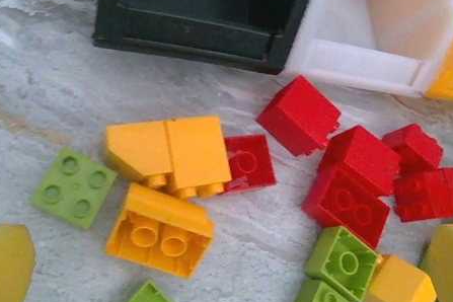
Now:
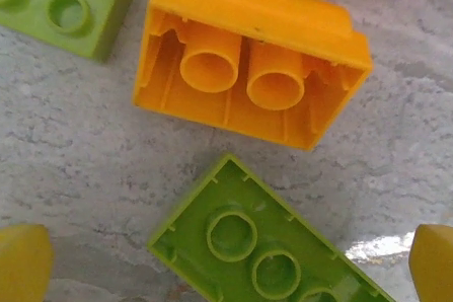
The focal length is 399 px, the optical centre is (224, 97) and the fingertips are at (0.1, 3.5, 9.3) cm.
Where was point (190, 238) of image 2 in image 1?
out of view
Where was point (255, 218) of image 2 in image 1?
out of view
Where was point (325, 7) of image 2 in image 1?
[197, 208]
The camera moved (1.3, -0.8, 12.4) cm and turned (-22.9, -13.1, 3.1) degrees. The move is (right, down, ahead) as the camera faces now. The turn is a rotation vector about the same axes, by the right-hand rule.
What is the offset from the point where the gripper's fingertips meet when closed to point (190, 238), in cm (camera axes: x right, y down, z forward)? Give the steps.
In image 1: out of view, so can't triangulate
Depth by eye ≈ 10.7 cm
Right of the camera = (x - centre x) * depth / focal length = (190 - 224) * 10.7 / 399 = -0.9 cm
Down from the camera = (y - centre y) * depth / focal length = (238 - 97) * 10.7 / 399 = 3.8 cm
Offset = (right, down, depth) - fingertips = (-0.9, 3.8, 10.7) - (0.1, 3.5, 9.3) = (-1.0, 0.3, 1.4) cm
If I closed now, would that point be between the fingertips? maybe
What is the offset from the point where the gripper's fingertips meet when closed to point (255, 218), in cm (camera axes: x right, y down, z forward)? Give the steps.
In image 1: out of view, so can't triangulate
Depth by eye ≈ 10.9 cm
Right of the camera = (x - centre x) * depth / focal length = (255 - 224) * 10.9 / 399 = 0.8 cm
Down from the camera = (y - centre y) * depth / focal length = (218 - 97) * 10.9 / 399 = 3.3 cm
Offset = (right, down, depth) - fingertips = (0.8, 3.3, 10.9) - (0.1, 3.5, 9.3) = (0.7, -0.2, 1.6) cm
If I closed now, would that point be between the fingertips? no
